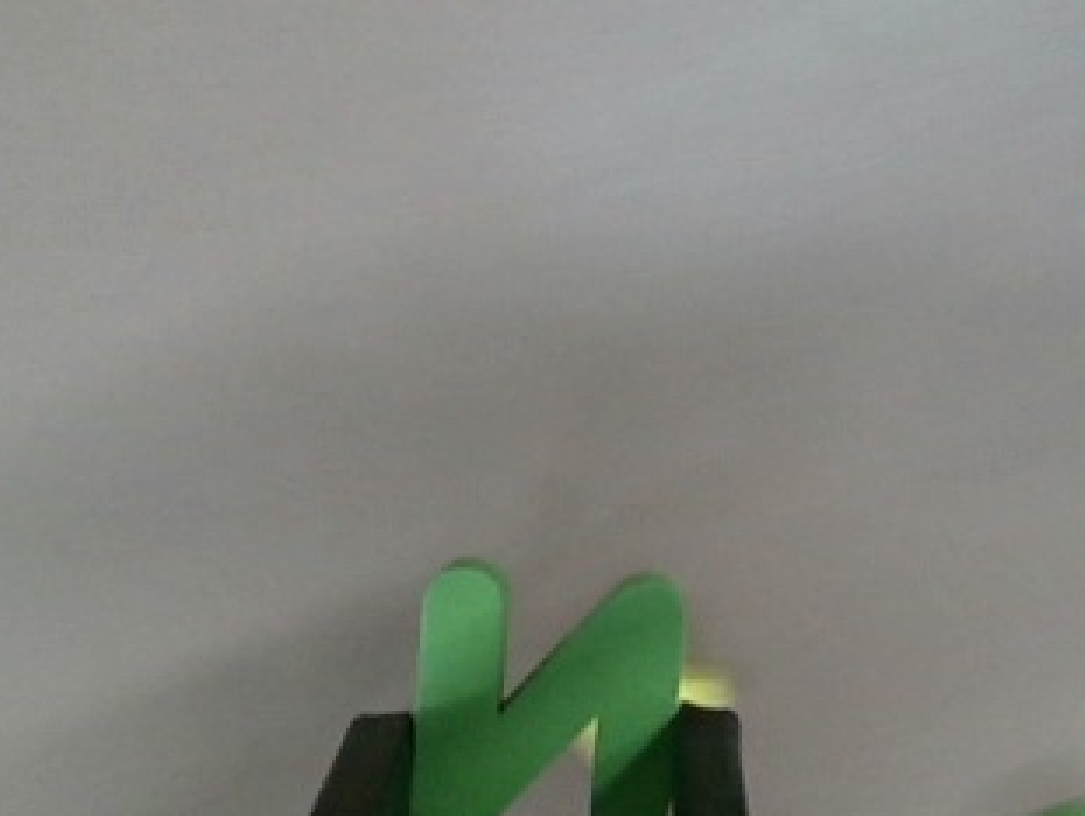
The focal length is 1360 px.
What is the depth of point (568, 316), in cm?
24.4
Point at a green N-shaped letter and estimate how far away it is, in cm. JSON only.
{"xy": [544, 705], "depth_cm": 15.2}
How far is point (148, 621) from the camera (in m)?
0.25
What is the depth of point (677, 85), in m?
0.24
